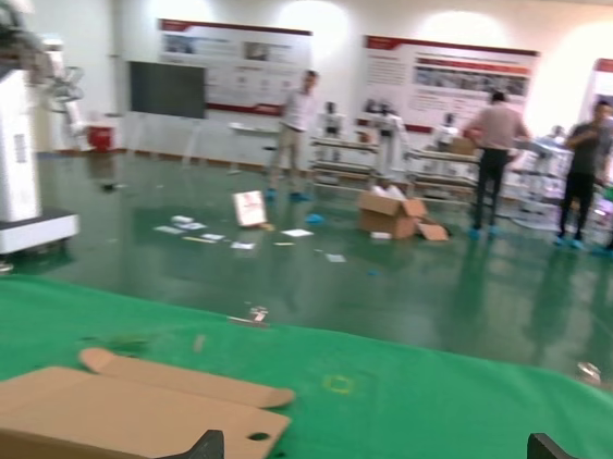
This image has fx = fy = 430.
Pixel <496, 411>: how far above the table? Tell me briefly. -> Its height is 0.0 cm.
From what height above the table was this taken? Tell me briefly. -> It's 34.9 cm up.
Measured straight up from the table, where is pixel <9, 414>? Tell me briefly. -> Its height is 4.2 cm.
